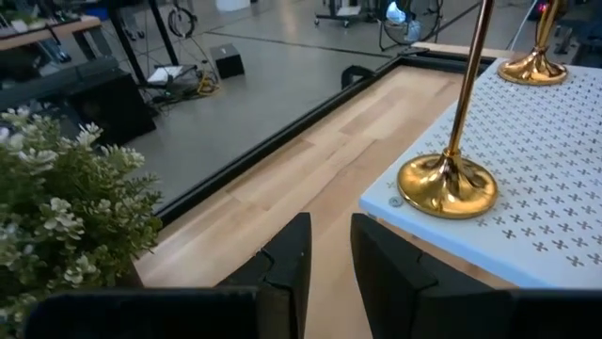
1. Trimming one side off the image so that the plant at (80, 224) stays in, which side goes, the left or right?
right
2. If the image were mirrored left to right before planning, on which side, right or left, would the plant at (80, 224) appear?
right
